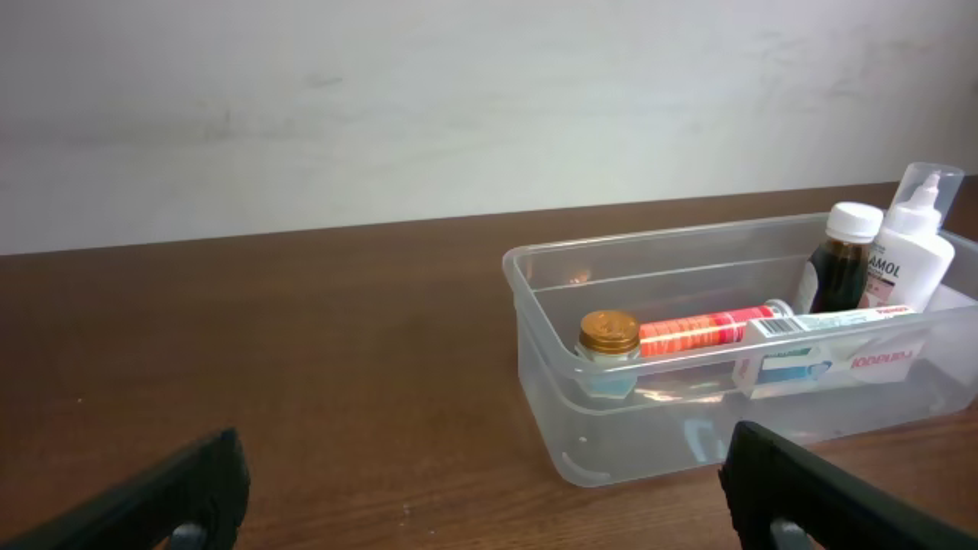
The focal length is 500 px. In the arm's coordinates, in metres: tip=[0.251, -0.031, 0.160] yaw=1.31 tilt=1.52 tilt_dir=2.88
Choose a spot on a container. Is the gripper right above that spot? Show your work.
Container: at (683, 272)
Where the gripper would land: below the image
Error right in the image ≈ 0.143 m
Error up in the image ≈ 0.254 m
Image right, in the arm's axes = (cos(yaw), sin(yaw)) = (cos(1.31), sin(1.31)) = (0.258, 0.966)
Image up, in the arm's axes = (-sin(yaw), cos(yaw)) = (-0.966, 0.258)
Move = error right * image right + error up * image up = 0.143 * (0.258, 0.966) + 0.254 * (-0.966, 0.258) = (-0.208, 0.204) m
Target = tip + move = (0.251, -0.031) + (-0.208, 0.204) = (0.043, 0.173) m
Length of the move = sqrt((-0.208)^2 + 0.204^2) = 0.291 m
Lined up (within 0.02 m)? 0.291 >= 0.02, so no
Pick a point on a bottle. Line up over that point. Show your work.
Bottle: at (833, 275)
Where the gripper would land: below the image
Error right in the image ≈ 0.250 m
Error up in the image ≈ 0.245 m
Image right, in the arm's axes = (cos(yaw), sin(yaw)) = (cos(1.31), sin(1.31)) = (0.258, 0.966)
Image up, in the arm's axes = (-sin(yaw), cos(yaw)) = (-0.966, 0.258)
Move = error right * image right + error up * image up = 0.250 * (0.258, 0.966) + 0.245 * (-0.966, 0.258) = (-0.172, 0.305) m
Target = tip + move = (0.251, -0.031) + (-0.172, 0.305) = (0.079, 0.274) m
Length of the move = sqrt((-0.172)^2 + 0.305^2) = 0.350 m
Lined up to begin with (within 0.02 m)? 0.350 >= 0.02, so no
